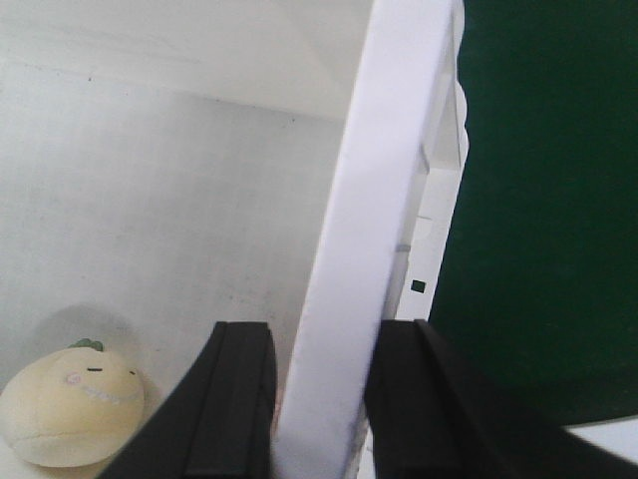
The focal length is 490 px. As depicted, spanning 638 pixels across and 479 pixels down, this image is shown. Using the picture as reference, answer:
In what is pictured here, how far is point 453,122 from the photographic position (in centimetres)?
23.0

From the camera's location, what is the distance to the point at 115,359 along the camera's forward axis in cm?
33.1

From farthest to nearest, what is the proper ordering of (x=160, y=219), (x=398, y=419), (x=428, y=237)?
(x=160, y=219)
(x=428, y=237)
(x=398, y=419)

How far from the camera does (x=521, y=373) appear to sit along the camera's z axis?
13.81 inches

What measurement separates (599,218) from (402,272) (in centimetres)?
30.8

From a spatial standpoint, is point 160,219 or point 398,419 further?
point 160,219

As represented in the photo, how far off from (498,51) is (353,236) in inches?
13.76

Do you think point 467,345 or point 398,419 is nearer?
point 398,419

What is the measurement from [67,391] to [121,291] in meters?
0.102

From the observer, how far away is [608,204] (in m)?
0.352

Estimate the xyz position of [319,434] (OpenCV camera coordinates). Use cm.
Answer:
(0.0, 3.8, 9.0)

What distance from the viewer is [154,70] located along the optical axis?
1.085 ft

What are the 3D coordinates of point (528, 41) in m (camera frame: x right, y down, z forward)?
(0.161, -0.140, 0.382)

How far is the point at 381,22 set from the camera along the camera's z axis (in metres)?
0.095

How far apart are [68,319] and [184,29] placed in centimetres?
25.5

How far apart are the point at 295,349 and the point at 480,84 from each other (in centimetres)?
34.6

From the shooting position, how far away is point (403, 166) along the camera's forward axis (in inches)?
3.64

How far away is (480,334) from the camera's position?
356 millimetres

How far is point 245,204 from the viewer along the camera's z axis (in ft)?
1.167

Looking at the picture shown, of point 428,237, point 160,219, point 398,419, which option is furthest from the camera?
point 160,219

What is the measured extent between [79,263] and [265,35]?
0.271m

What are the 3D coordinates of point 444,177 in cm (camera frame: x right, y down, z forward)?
(8.6, -3.2, 33.8)
